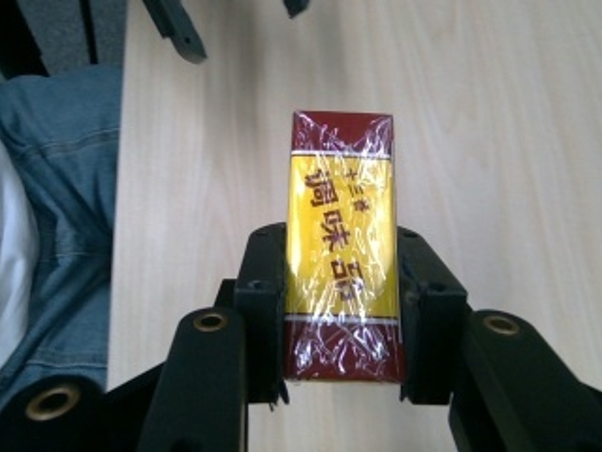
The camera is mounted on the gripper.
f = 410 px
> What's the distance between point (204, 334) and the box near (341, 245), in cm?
3.6 cm
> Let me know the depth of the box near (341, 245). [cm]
9.1 cm
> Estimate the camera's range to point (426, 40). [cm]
31.7 cm
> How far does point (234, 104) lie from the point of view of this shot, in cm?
29.9 cm
